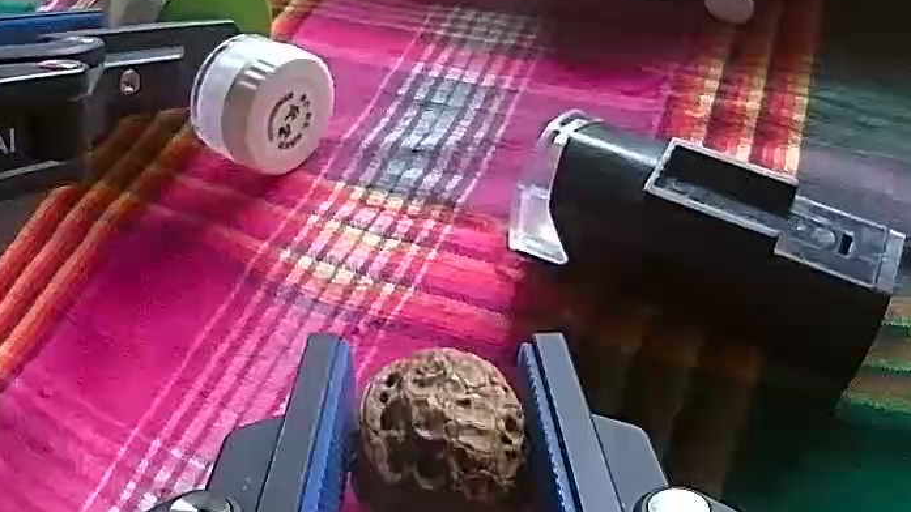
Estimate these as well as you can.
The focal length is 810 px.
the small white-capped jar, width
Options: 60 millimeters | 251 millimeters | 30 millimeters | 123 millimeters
30 millimeters
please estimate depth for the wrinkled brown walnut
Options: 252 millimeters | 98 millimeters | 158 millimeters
98 millimeters
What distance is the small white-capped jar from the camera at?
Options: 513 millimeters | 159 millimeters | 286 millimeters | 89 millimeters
159 millimeters
